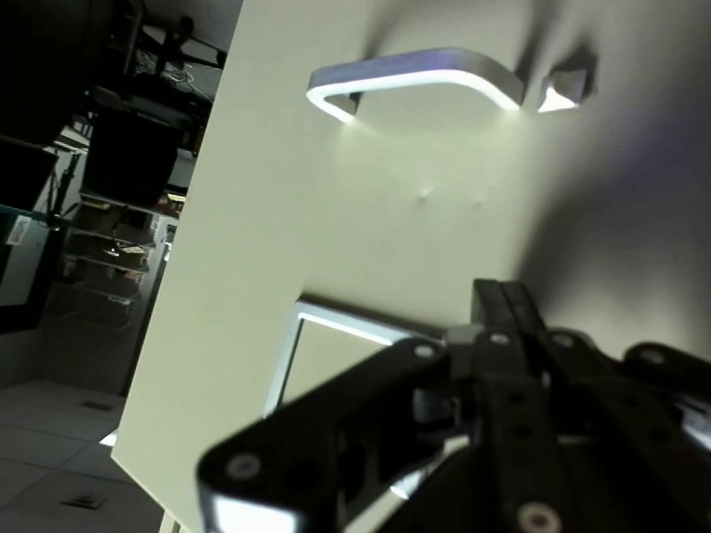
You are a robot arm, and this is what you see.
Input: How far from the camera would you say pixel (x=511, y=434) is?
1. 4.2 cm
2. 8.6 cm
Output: 2
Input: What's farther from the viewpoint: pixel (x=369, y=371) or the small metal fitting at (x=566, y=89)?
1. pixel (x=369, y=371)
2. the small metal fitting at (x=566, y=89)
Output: 2
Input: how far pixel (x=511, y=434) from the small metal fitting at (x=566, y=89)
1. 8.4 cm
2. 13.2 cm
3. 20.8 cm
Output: 2
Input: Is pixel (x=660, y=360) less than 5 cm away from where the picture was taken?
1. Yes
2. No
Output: 2
